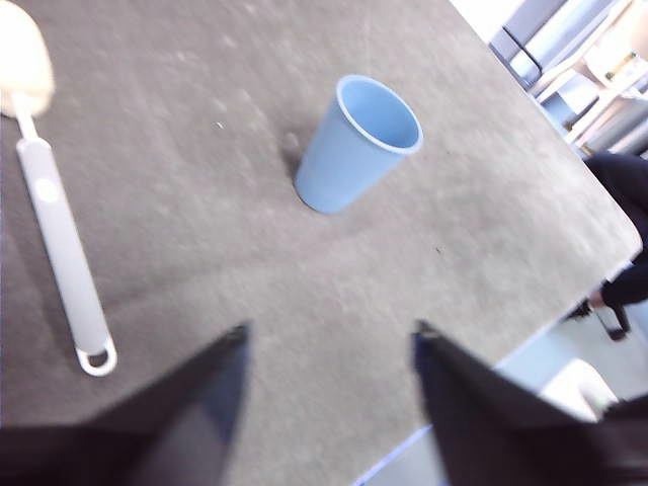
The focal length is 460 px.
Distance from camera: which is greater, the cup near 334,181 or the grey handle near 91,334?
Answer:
The cup is further.
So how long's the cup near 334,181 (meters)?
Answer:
It measures roughly 0.118 m.
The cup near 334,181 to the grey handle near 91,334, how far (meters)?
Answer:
My estimate is 0.218 m.
